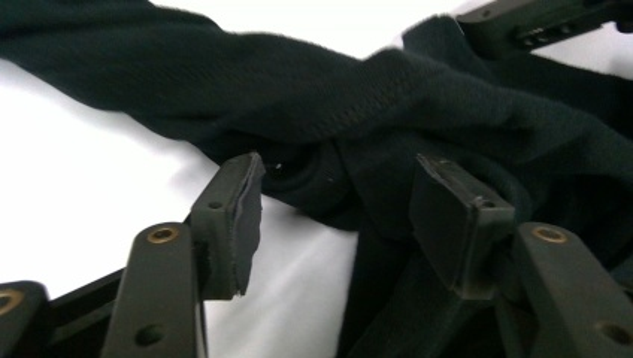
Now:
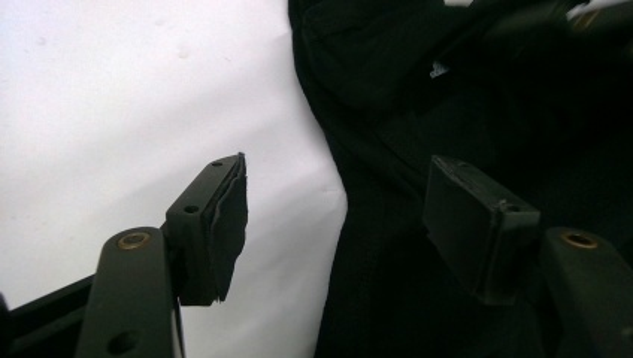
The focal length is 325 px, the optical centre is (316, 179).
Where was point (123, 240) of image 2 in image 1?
on the gripper
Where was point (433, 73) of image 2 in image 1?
out of view
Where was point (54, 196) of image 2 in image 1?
out of view
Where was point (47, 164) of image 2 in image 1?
out of view
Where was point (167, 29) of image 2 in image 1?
out of view
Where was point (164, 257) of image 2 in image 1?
on the gripper
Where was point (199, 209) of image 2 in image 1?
on the gripper
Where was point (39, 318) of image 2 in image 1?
on the gripper
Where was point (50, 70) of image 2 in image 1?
out of view
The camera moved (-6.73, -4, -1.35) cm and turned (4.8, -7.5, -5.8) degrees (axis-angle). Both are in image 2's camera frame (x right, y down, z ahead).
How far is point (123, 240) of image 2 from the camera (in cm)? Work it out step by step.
In image 1: it moves with the camera, so can't triangulate
Depth by eye ≈ 7.1 cm
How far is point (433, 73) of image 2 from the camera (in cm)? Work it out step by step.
In image 1: out of view, so can't triangulate
Depth by eye ≈ 16.9 cm
